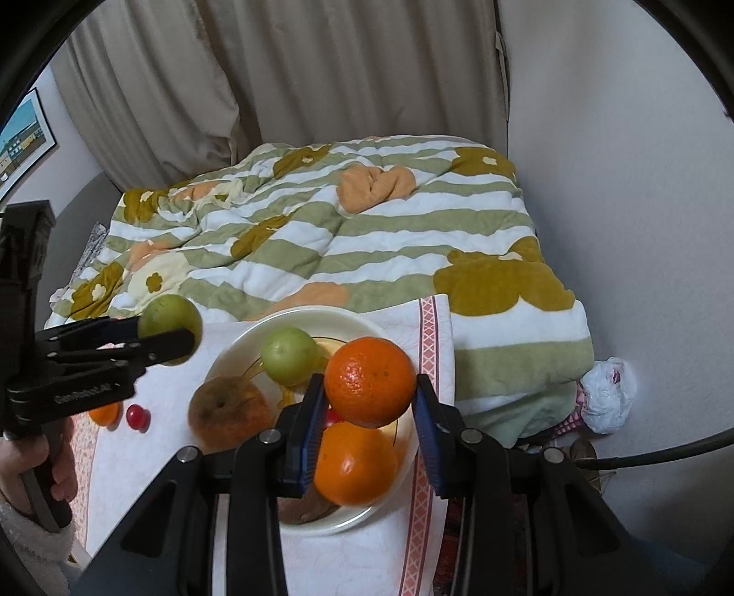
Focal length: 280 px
If this photo were flipped left-to-right, would the red fruit seen at x=138, y=416 be to the right or left of the orange seen at x=370, y=375? -> right
Would cropping away the left half of this picture keep the red fruit seen at x=138, y=416 in view? -> no
